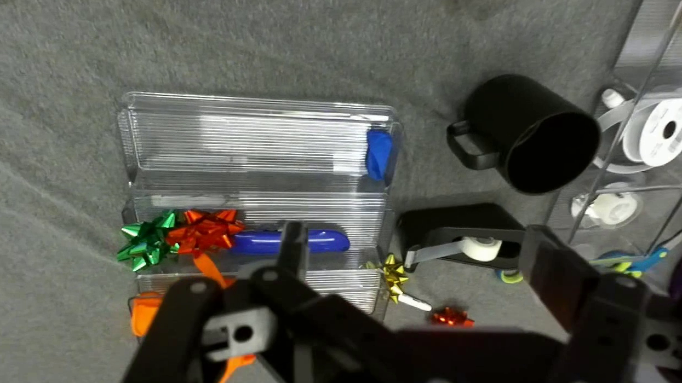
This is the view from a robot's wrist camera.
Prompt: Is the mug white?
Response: No, it's black

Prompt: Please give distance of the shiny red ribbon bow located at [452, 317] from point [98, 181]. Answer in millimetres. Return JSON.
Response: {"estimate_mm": 490}

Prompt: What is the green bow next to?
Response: The green bow is next to a shiny red bow.

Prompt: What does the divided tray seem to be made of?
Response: Clear plastic

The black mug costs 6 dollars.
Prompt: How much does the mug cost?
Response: 6 dollars

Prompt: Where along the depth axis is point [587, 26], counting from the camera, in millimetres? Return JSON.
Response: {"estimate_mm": 389}

